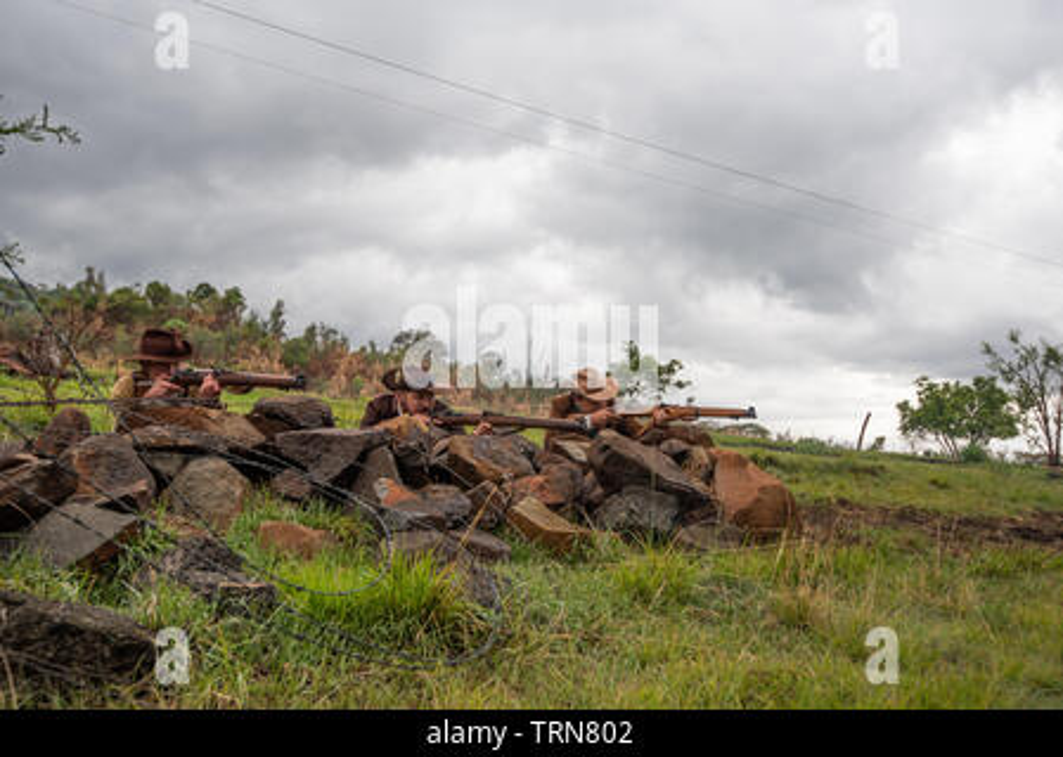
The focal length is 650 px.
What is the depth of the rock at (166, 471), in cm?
515.2
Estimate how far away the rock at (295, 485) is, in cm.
533.0
